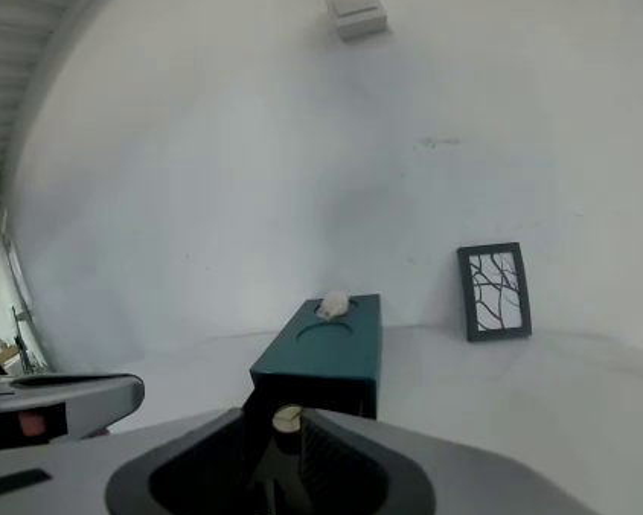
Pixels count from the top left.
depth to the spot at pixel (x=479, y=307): 353 mm
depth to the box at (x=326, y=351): 271 mm
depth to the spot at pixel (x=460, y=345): 347 mm
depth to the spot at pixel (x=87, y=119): 525 mm
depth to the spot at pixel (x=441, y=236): 392 mm
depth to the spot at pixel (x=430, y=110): 359 mm
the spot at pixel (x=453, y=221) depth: 384 mm
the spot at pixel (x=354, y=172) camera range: 407 mm
